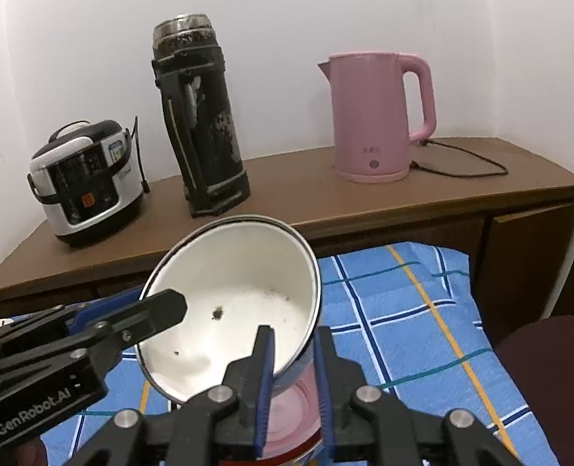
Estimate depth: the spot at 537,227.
approx. 18.4 in
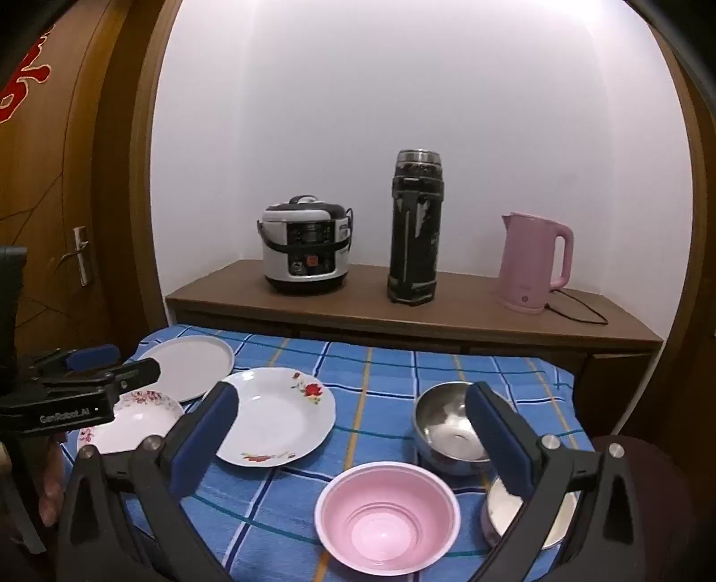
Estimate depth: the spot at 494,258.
approx. 31.3 in
